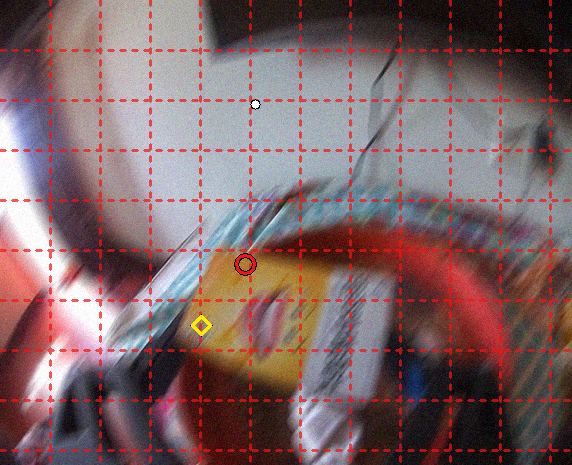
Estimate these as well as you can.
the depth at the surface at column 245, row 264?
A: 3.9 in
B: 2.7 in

A

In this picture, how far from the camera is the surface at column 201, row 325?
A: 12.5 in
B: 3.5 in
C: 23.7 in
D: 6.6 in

B

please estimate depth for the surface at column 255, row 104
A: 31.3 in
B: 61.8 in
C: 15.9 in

C

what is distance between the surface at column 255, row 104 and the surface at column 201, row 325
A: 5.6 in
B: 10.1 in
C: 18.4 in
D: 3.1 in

C

